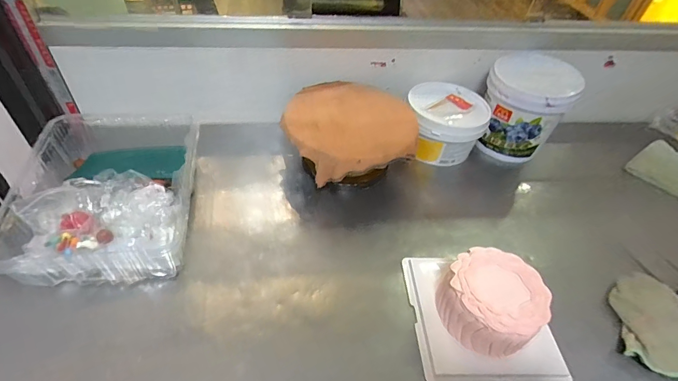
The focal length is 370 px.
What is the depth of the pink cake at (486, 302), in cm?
62.1
